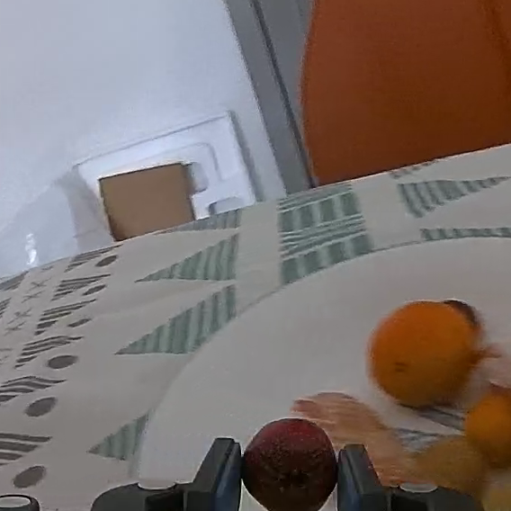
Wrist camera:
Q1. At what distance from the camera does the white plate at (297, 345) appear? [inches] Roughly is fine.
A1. Approximately 12 inches.

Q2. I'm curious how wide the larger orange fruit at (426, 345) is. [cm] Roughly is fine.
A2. About 4 centimetres.

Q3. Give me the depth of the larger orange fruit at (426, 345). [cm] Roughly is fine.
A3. Roughly 25 centimetres from the viewpoint.

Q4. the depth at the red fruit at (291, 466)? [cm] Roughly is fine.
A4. The camera is 12 centimetres from the red fruit at (291, 466).

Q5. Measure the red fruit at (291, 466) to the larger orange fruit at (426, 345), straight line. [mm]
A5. Best guess: 133 millimetres.

